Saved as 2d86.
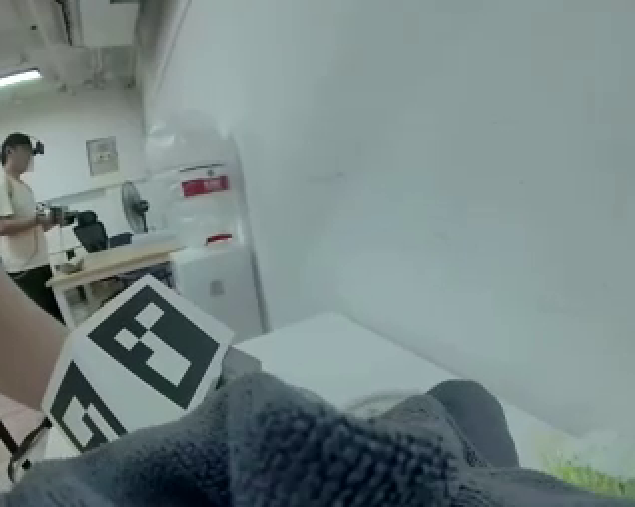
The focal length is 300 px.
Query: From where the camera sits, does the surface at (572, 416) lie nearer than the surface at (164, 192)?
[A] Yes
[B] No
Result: [A]
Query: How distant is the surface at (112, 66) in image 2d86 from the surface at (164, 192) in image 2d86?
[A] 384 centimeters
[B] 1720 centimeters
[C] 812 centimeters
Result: [A]
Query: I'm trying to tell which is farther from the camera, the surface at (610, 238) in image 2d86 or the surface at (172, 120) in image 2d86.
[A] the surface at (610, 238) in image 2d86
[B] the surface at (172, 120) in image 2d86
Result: [B]
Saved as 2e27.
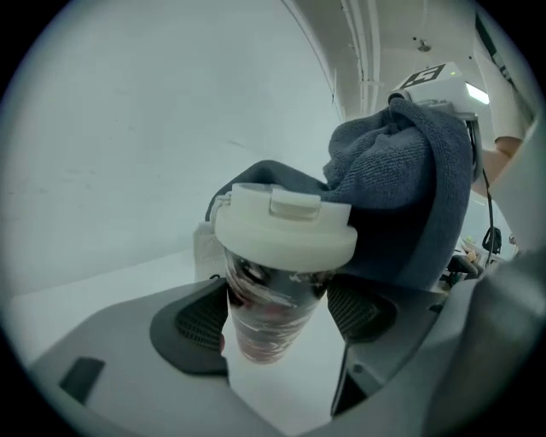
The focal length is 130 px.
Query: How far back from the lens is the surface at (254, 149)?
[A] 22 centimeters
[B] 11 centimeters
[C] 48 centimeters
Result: [C]
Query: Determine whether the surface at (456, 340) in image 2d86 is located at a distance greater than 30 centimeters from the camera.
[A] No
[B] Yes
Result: [B]
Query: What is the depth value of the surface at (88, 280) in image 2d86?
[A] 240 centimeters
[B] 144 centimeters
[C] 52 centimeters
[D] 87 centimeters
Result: [B]
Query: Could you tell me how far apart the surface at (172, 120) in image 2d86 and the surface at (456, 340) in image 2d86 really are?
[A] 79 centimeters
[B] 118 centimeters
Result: [B]
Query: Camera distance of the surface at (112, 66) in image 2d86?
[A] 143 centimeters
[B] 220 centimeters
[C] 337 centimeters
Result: [C]
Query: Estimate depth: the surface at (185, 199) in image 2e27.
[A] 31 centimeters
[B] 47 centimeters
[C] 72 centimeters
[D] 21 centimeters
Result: [A]
